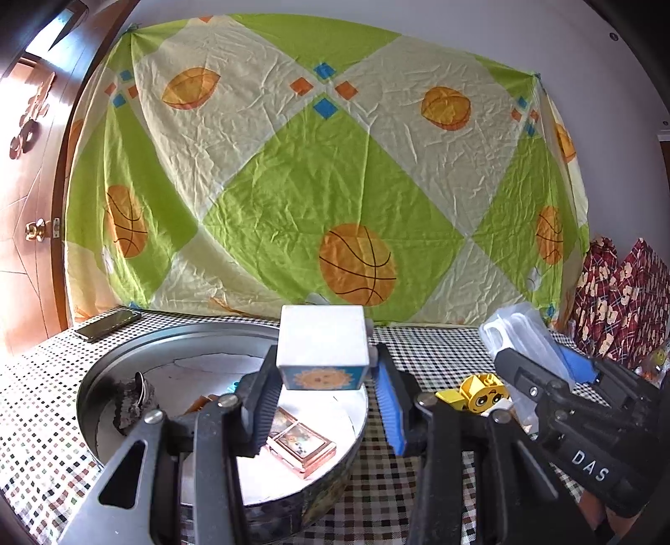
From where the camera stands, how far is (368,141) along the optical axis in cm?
42.9

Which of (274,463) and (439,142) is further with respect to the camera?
(439,142)

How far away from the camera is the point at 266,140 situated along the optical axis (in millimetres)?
413

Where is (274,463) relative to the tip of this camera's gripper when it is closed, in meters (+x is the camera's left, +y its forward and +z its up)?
(0.044, 0.044, -0.114)

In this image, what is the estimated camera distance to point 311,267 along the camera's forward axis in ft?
1.564

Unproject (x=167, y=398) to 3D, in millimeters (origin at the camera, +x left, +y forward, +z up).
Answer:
(180, 228, -126)

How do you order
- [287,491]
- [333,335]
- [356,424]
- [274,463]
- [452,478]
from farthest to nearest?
1. [356,424]
2. [274,463]
3. [287,491]
4. [333,335]
5. [452,478]

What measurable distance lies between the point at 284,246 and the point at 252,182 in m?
0.137

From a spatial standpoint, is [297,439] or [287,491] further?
[297,439]

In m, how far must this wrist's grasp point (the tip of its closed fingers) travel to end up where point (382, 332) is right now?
0.395

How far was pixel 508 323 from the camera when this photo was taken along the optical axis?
13.5cm

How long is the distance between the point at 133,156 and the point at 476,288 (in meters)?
0.829

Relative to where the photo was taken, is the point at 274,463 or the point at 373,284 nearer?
the point at 274,463

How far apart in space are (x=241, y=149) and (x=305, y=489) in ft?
1.643

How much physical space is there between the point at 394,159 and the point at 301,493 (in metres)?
0.509

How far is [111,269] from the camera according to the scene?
17.32 inches

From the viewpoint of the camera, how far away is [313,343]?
0.347ft

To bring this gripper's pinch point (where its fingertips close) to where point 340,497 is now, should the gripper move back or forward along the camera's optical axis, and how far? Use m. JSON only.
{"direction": "forward", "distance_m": 0.019}

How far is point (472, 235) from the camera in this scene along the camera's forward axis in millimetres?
482

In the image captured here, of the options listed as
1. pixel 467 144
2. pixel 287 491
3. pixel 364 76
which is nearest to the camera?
pixel 287 491

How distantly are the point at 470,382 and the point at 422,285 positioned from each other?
262 millimetres

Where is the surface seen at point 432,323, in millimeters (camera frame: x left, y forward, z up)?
(-235, 534, -82)

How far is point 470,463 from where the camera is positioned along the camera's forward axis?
0.173 metres

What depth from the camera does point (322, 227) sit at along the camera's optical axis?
1.508 feet

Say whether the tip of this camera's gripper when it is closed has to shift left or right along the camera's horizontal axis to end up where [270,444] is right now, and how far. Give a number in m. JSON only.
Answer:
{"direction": "left", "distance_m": 0.047}

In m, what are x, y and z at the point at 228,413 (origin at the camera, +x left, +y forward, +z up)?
(0.031, 0.069, -0.040)

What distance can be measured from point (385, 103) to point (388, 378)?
52.5cm
